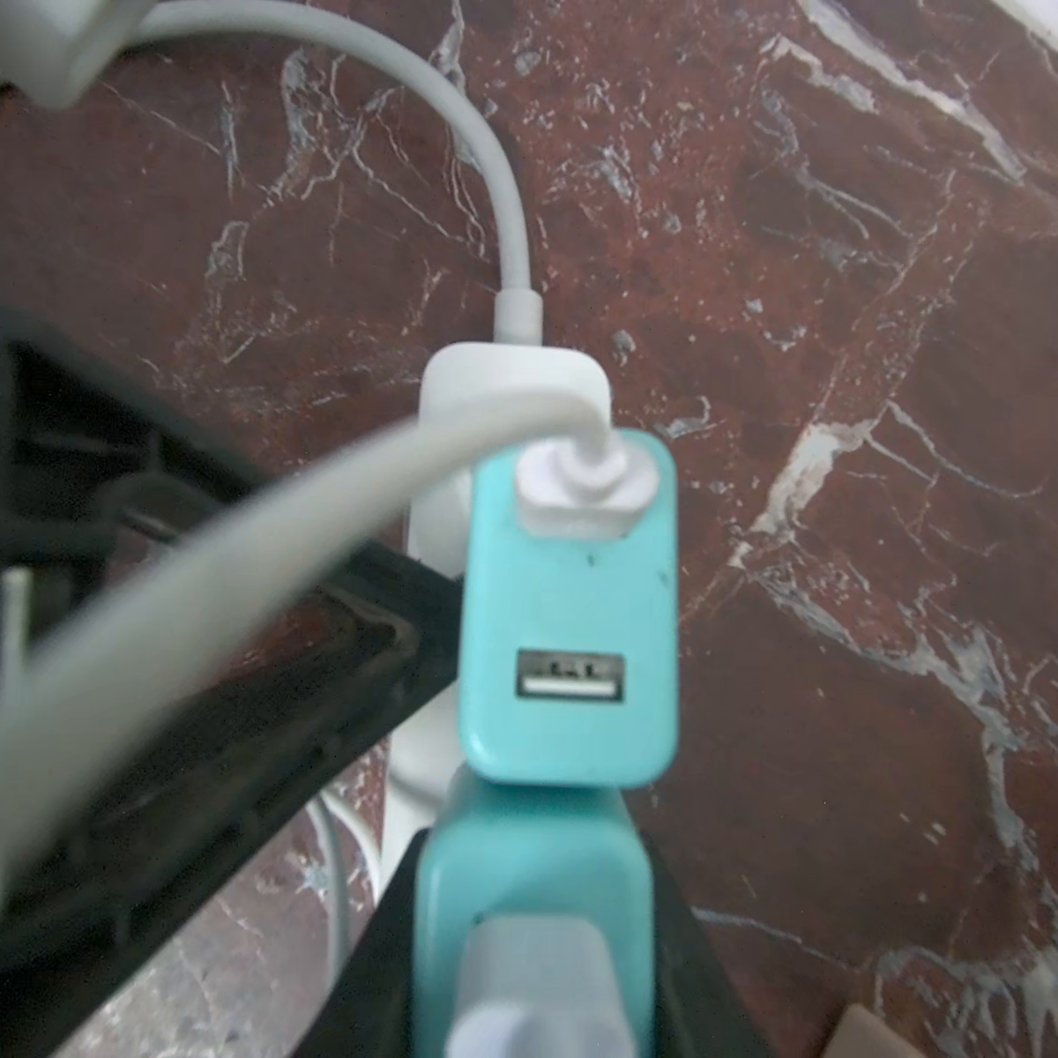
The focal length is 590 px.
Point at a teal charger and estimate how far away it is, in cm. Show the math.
Location: (567, 648)
Edge pixels: (463, 609), (677, 609)
Apparent span = 677 − 463 = 214 px
Real span ≈ 2.5 cm
Depth = focal length × real span / apparent span = 590 × 2.5 / 214 = 6.9 cm
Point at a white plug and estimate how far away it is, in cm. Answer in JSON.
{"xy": [584, 490], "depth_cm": 6.8}
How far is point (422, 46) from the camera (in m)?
0.171
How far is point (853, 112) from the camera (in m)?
0.177
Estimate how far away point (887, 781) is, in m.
0.139
